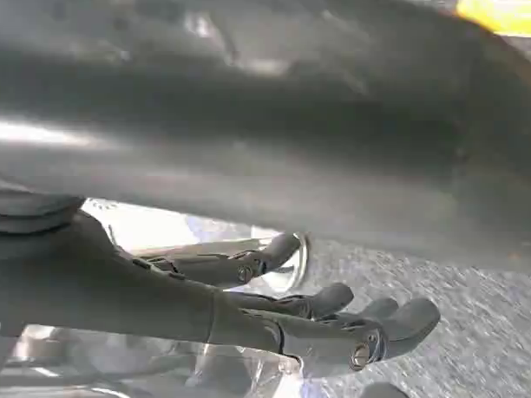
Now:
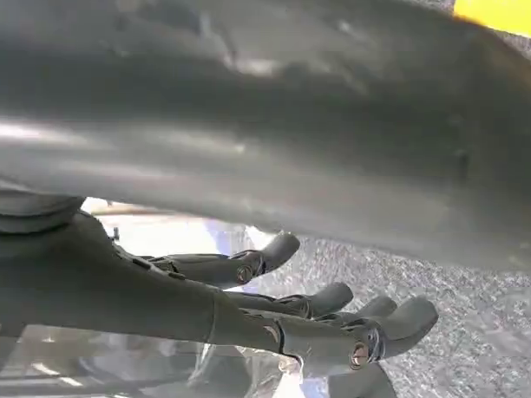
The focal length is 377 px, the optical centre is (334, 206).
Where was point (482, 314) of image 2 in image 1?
[525, 334]
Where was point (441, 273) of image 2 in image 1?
[472, 293]
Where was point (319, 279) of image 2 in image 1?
hidden
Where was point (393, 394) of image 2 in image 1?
out of view
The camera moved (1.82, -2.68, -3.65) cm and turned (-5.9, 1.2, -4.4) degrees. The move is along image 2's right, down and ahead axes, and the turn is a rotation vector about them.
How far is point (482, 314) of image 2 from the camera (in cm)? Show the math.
Same point in image 1: (525, 334)
Lens distortion: small
With the camera's turn undone = (525, 334) rotated by (5.9, -1.2, 4.4) degrees = (501, 304)
Shift in x = 501 - 482 = 19 px
Pixels from centre = 501 - 334 = 167 px
Depth = (focal length * move right - pixels from centre * move ahead) / shift = (377 * 1.82 - 167 * (-3.65)) / 19 = (686.14 - (-609.55)) / 19 = 1295.69 / 19 = 68.2 cm
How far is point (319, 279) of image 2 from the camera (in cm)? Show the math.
Same point in image 1: hidden, so can't triangulate
Depth by eye ≈ 110.2 cm
